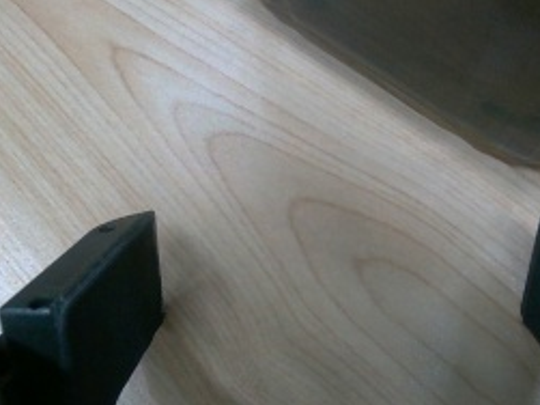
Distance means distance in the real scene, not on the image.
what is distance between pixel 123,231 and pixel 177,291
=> 29 mm.
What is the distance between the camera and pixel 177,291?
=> 104 mm.
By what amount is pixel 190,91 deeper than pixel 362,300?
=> 33 mm.
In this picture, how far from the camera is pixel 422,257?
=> 104 mm.
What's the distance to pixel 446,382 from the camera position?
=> 91 mm.
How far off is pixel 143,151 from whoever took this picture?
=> 124 mm.
